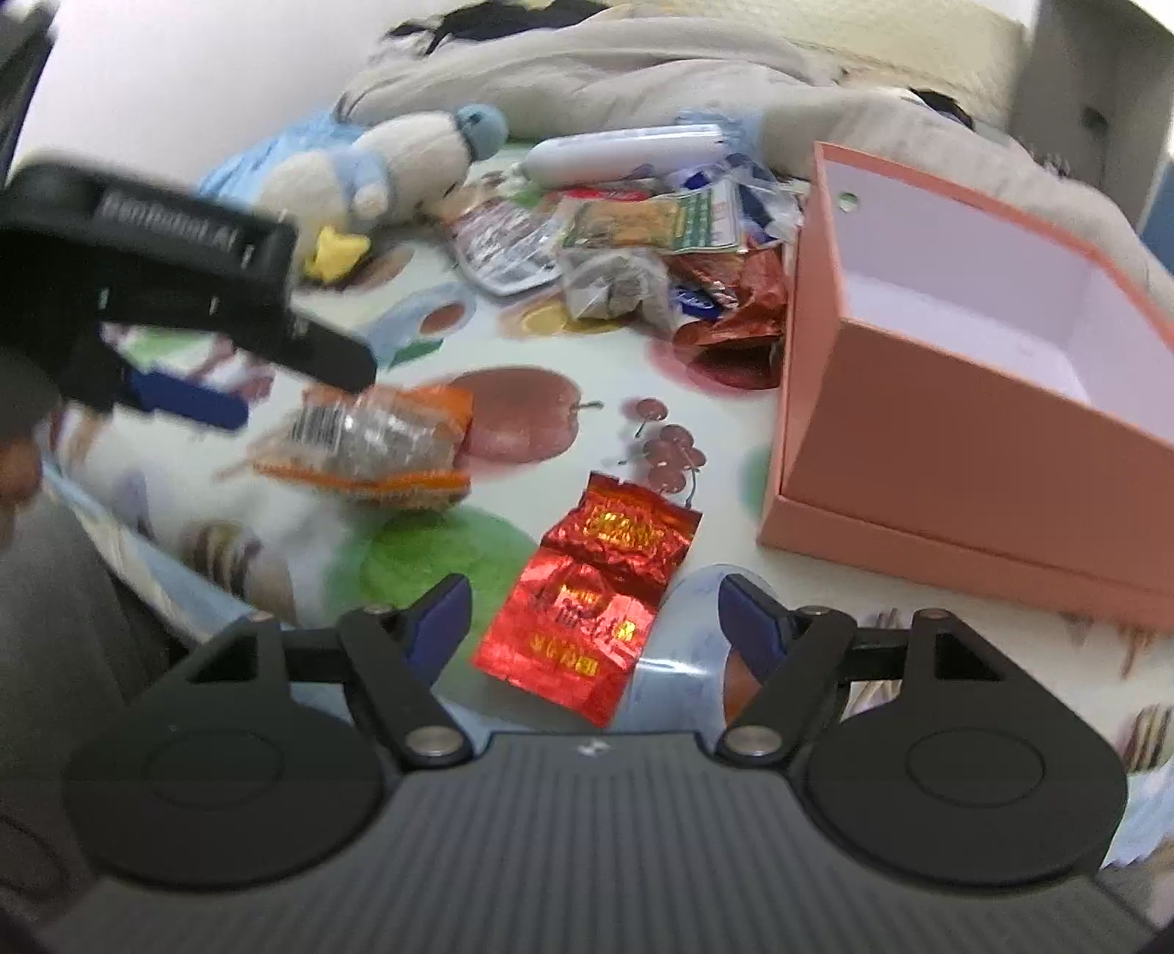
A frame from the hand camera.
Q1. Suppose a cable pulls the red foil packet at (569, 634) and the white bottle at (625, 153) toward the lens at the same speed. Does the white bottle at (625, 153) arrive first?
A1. no

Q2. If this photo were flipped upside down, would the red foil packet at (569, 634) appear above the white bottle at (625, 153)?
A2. yes

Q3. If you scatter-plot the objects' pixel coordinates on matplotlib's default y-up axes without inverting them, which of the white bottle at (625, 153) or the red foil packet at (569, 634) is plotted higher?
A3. the red foil packet

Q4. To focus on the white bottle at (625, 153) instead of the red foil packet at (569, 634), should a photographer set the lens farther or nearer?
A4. farther

